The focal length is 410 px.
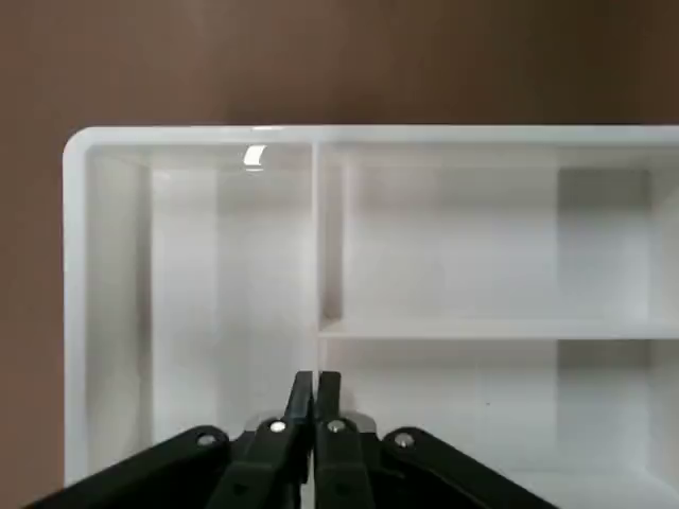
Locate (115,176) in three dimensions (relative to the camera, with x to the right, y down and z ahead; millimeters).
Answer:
(-84, -31, 153)

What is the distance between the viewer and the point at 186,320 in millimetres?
171

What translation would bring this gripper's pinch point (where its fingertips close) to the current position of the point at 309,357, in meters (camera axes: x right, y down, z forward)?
(-0.005, -0.009, 0.019)

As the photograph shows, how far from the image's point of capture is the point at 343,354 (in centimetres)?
17.6

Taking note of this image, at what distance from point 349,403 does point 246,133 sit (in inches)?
4.64

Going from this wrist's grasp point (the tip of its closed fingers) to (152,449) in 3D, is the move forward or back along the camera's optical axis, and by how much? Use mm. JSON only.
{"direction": "back", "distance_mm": 57}

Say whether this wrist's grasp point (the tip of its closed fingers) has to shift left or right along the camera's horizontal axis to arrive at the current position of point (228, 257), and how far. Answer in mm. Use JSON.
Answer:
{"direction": "left", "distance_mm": 39}

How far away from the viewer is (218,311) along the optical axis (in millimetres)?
172

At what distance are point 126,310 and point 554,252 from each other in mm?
180

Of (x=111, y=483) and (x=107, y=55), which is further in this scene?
(x=107, y=55)

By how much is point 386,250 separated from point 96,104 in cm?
16.0

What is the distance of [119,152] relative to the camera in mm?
145

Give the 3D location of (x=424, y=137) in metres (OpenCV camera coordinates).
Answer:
(0.029, -0.042, 0.141)

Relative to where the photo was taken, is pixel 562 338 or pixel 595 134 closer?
pixel 595 134

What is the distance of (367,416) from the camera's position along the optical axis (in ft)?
0.588

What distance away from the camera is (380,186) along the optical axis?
17.5 cm

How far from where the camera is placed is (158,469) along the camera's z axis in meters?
0.091

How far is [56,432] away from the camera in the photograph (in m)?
0.208

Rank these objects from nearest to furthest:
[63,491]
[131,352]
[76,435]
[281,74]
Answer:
[63,491], [76,435], [131,352], [281,74]

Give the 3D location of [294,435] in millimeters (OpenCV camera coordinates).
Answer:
(-12, 46, 108)

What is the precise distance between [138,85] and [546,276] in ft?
0.696

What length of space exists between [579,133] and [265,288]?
132 mm

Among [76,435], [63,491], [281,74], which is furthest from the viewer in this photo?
[281,74]

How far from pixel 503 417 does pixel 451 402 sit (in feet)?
0.080

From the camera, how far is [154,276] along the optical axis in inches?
6.73

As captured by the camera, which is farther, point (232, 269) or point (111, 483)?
point (232, 269)

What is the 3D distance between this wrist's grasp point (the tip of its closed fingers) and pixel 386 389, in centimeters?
3.6
